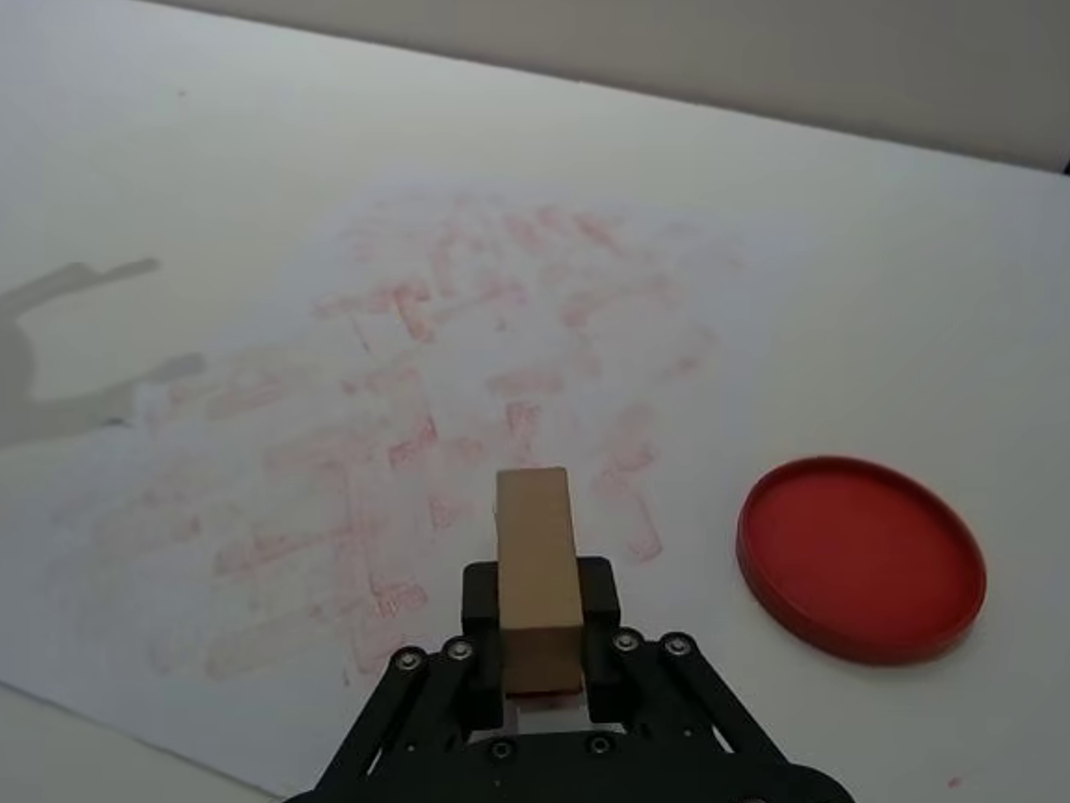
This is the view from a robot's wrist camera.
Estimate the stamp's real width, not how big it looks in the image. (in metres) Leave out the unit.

0.018

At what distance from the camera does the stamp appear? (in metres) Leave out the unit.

0.157

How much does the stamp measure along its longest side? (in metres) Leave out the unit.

0.051

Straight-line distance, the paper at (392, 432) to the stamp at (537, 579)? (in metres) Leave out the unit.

0.099

